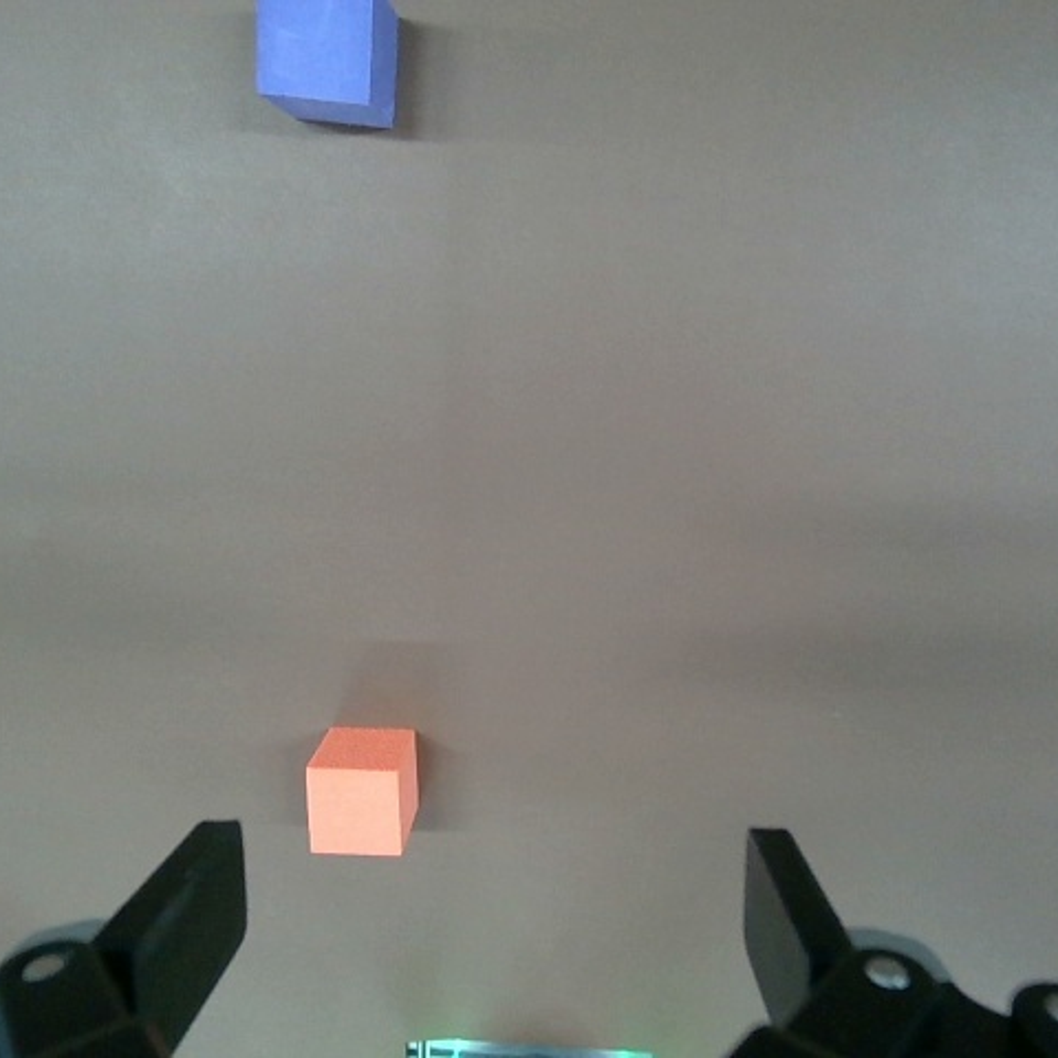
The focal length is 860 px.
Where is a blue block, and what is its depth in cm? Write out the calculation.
Position in the image: (325, 54)
Opposite edges: (256, 63), (395, 63)
Apparent size = 395 − 256 = 139 px
Actual size ≈ 7.6 cm
Depth = focal length × actual size / apparent size = 860 × 7.6 / 139 = 47.0 cm
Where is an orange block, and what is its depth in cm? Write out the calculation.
Position in the image: (364, 794)
Opposite edges: (362, 728), (362, 854)
Apparent size = 854 − 728 = 126 px
Actual size ≈ 8.3 cm
Depth = focal length × actual size / apparent size = 860 × 8.3 / 126 = 56.7 cm
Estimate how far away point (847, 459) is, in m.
0.548
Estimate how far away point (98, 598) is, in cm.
58.1
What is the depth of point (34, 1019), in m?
0.098
